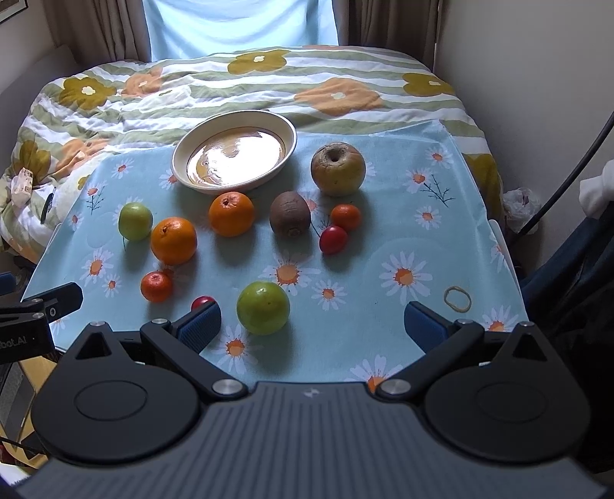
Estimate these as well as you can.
Quick one: depth of the kiwi located at (x=291, y=215)?
A) 33.0 cm
B) 61.5 cm
Answer: A
What width must the gripper clear to close on the kiwi located at (x=291, y=215)?
A) 4.8 cm
B) 3.1 cm
C) 7.5 cm
D) 11.8 cm
Answer: A
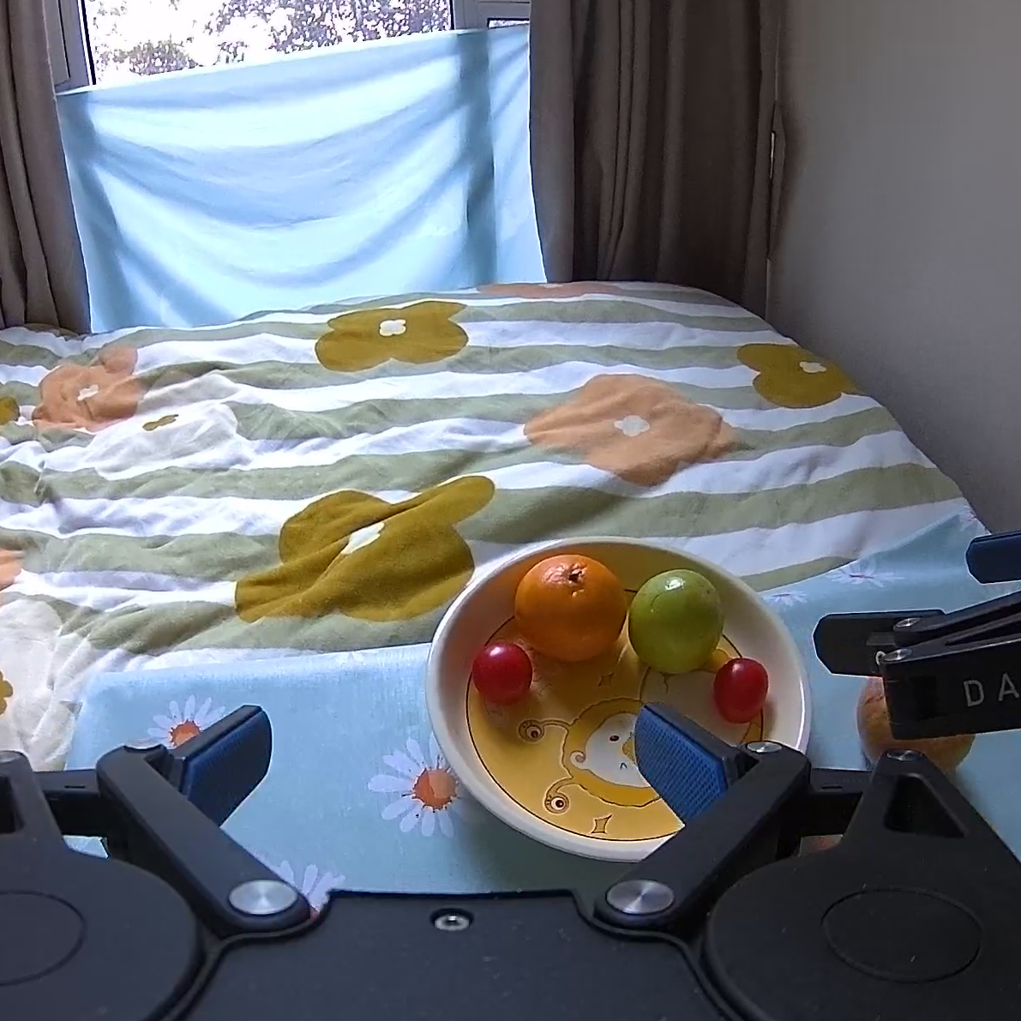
Quick one: depth of the bowl located at (x=540, y=761)?
A) 30.8 cm
B) 52.8 cm
Answer: A
What width must the gripper clear to close on the big orange located at (x=569, y=603)?
A) 5.9 cm
B) 8.5 cm
C) 12.1 cm
D) 17.4 cm
Answer: A
